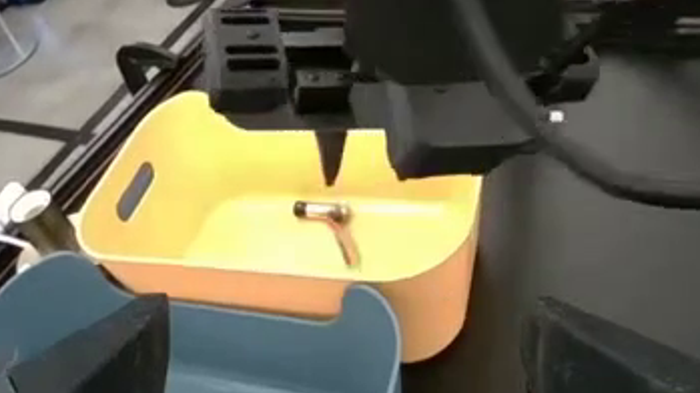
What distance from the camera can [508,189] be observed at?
1.886 feet

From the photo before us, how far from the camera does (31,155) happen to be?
2385 mm

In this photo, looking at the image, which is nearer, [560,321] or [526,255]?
[560,321]

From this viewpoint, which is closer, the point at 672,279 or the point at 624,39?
the point at 672,279

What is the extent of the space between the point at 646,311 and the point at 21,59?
3.20 metres

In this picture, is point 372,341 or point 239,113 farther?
point 372,341

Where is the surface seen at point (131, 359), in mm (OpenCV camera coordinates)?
(-29, 22, 84)

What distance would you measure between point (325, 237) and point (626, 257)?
23.4cm

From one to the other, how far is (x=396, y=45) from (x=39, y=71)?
310.5 cm

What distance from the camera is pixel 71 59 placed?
2.90m

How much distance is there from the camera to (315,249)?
21.91 inches

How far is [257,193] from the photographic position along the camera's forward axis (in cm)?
61.0

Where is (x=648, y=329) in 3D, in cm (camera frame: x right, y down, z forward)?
(20.0, 9.1, 45.7)

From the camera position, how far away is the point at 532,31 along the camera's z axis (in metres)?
0.18

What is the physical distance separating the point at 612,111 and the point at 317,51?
1.362 ft

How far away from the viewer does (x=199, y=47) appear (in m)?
0.84

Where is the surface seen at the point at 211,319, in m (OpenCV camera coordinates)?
(-0.096, 0.085, 0.440)

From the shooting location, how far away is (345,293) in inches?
14.86

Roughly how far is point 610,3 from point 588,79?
44.4 cm

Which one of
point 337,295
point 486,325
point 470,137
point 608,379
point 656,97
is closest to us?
point 608,379

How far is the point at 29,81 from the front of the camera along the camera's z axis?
281.8cm

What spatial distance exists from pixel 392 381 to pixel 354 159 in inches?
10.88

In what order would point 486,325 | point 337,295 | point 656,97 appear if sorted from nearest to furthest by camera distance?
point 337,295, point 486,325, point 656,97
